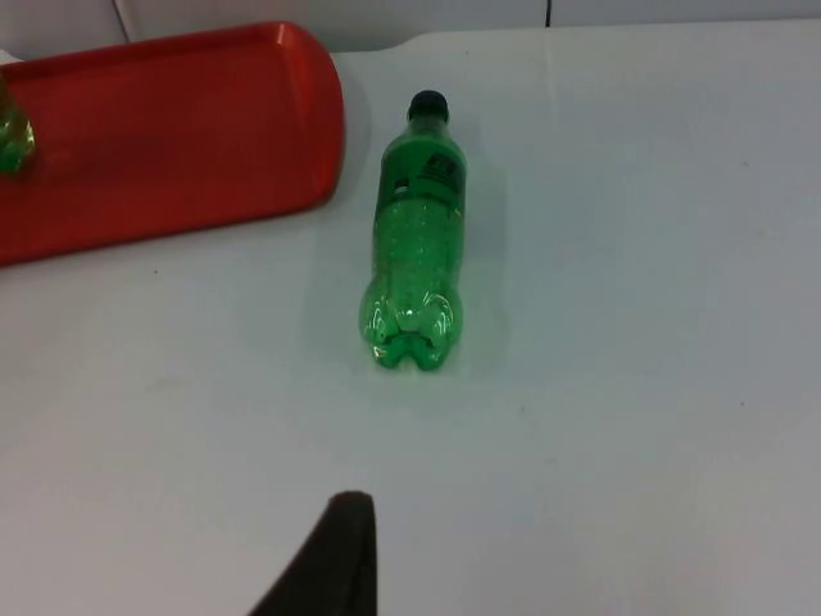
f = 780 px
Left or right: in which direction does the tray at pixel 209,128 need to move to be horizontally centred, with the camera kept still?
Right.
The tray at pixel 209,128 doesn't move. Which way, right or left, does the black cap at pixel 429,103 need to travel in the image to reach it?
Left.
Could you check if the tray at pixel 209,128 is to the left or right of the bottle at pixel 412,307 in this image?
Left.
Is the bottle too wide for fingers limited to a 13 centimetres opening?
No.
